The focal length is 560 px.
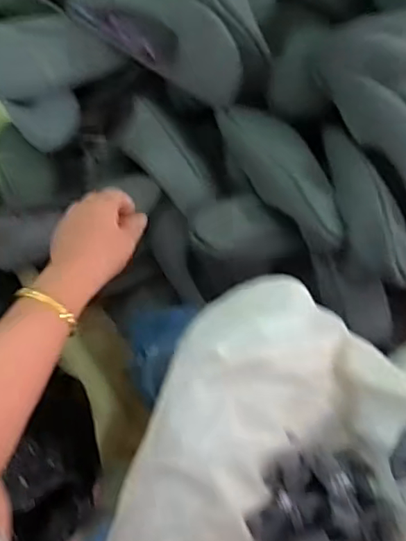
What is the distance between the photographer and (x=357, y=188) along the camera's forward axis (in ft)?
2.111

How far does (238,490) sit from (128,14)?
567mm

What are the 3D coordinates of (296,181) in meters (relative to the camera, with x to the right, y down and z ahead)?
(0.107, -0.101, 0.670)

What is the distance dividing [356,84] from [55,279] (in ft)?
1.375

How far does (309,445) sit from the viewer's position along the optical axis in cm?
44.7

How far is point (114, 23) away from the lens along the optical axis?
2.397ft

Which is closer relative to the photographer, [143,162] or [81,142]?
[143,162]

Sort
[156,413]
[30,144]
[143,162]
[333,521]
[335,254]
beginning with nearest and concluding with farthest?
[333,521]
[156,413]
[335,254]
[143,162]
[30,144]

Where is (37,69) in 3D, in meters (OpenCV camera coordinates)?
(-0.222, -0.266, 0.748)

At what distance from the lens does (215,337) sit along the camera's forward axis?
17.94 inches

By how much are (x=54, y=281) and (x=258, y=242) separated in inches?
10.84

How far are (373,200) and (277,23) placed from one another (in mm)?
316

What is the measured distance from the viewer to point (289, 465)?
433 mm

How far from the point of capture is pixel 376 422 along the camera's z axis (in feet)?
1.570

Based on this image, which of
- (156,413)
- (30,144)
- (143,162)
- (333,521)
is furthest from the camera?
(30,144)

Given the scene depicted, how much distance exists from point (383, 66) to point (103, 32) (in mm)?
354

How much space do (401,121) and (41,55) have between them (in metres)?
0.455

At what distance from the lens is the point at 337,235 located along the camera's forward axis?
0.647 m

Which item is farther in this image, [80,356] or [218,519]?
[80,356]

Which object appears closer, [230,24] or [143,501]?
[143,501]

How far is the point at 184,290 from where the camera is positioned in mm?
736

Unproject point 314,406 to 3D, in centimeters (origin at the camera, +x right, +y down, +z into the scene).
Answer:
(9.0, 11.1, 45.3)

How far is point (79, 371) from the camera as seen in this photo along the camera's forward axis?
2.549 feet
